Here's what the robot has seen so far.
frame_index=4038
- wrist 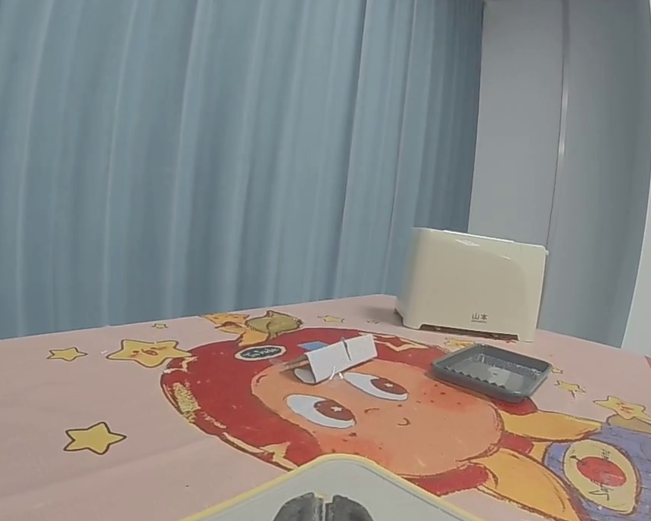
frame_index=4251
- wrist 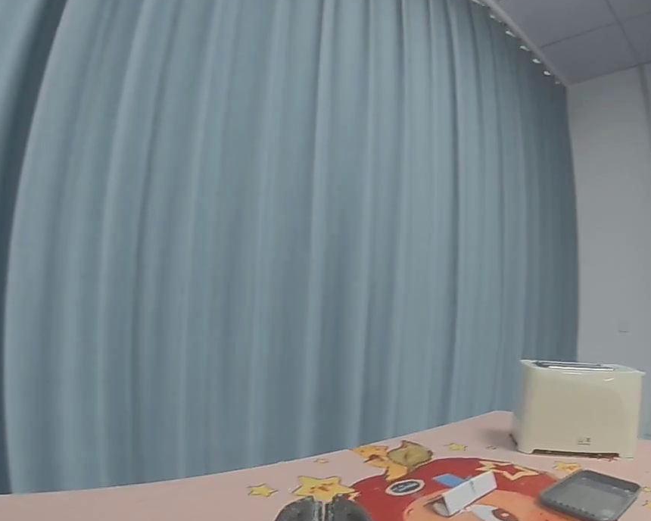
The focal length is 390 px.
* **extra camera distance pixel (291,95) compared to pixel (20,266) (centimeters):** 50.8
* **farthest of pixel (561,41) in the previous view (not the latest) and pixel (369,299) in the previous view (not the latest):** pixel (561,41) in the previous view (not the latest)
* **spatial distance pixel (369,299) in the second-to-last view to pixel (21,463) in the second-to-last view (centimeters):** 72.1
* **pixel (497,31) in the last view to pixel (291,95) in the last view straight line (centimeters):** 180.9
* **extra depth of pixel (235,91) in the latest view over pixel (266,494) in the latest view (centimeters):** 65.9
